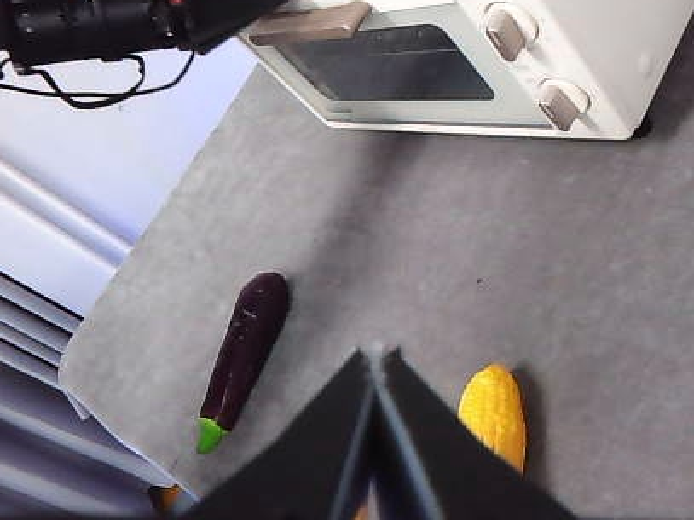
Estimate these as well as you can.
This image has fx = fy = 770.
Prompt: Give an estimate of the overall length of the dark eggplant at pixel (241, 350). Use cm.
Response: 16.5

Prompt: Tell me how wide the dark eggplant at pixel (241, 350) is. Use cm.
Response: 4.2

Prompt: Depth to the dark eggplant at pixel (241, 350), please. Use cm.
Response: 67.4

